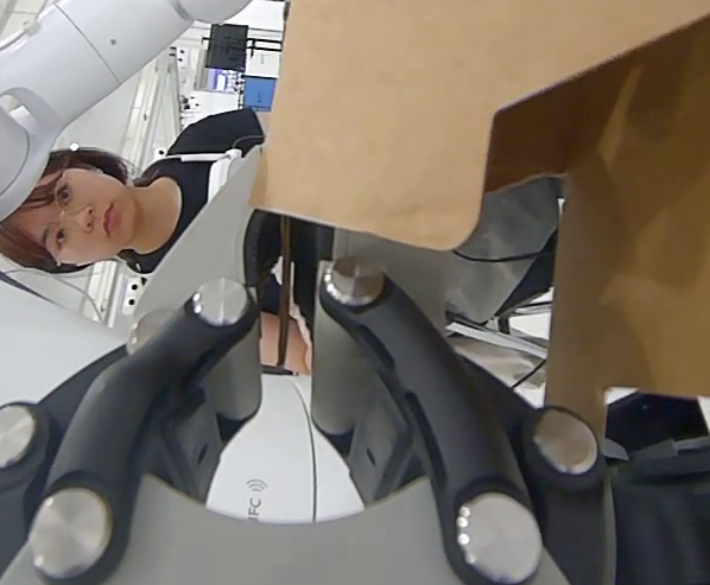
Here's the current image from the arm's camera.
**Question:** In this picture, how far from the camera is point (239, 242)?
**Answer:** 9.7 centimeters.

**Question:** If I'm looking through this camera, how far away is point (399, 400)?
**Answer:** 7.8 centimeters.

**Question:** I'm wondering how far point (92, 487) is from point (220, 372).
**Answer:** 2.3 centimeters.

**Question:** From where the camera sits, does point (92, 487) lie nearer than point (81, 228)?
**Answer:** Yes.

